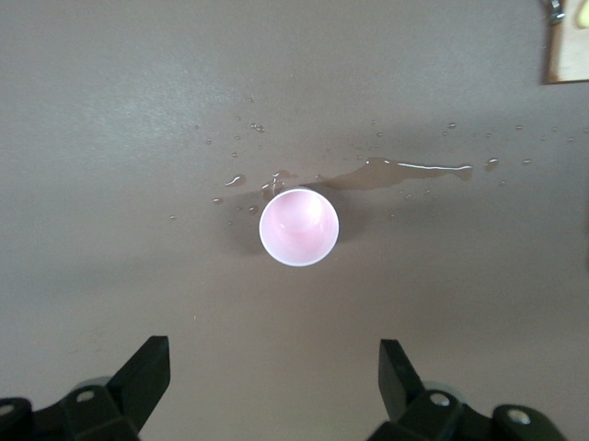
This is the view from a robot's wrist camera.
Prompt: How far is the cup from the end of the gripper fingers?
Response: 26.3 centimeters

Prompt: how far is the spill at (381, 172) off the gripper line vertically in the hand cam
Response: up: 10.1 centimeters

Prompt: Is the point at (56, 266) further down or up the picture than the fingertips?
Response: up

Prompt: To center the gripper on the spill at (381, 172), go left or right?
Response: right

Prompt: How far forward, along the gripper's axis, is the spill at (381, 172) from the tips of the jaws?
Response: 26.3 centimeters

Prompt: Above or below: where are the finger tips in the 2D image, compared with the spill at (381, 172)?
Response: below

